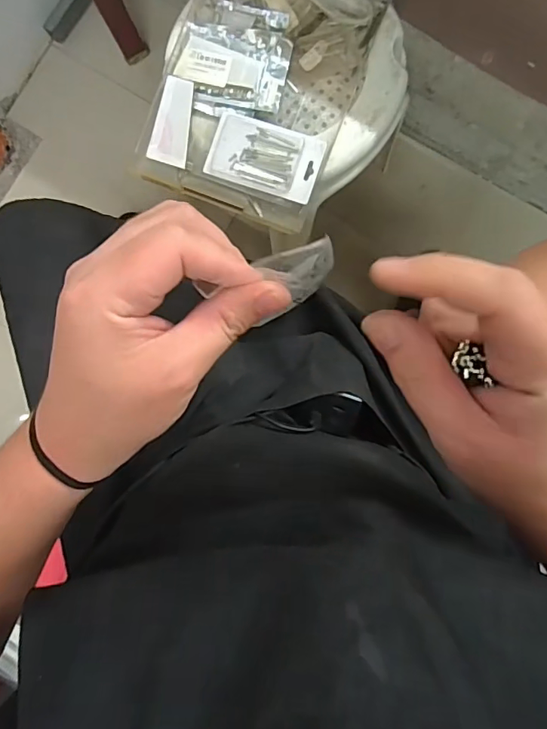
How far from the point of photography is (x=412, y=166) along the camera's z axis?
1.02m

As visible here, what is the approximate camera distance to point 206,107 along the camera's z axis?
0.60 m

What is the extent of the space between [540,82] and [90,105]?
969 millimetres

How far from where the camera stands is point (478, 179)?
1045 millimetres

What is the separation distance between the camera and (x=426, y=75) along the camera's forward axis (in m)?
1.03

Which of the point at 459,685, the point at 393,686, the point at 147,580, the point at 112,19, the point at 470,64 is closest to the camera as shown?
the point at 393,686

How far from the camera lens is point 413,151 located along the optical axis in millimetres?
1010

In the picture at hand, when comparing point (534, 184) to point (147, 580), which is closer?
point (147, 580)

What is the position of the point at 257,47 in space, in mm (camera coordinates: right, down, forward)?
(-20, -401, 578)

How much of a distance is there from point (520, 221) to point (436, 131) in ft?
0.89

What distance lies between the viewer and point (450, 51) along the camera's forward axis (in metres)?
1.01

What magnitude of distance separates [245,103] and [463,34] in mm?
662

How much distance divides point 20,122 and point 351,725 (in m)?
1.26

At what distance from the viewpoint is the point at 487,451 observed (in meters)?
0.22

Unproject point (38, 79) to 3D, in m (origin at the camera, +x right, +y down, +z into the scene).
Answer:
(-0.543, -0.657, 1.028)

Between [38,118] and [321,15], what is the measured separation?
76.9cm

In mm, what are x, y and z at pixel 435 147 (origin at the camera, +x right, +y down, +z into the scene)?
(339, -460, 1014)

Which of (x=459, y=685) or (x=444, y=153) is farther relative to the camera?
(x=444, y=153)

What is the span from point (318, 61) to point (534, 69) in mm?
593

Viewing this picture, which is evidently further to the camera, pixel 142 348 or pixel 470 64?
pixel 470 64

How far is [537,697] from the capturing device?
222 millimetres

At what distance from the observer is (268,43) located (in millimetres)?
577

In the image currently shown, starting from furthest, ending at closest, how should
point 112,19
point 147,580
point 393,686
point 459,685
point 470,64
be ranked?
point 470,64, point 112,19, point 147,580, point 459,685, point 393,686
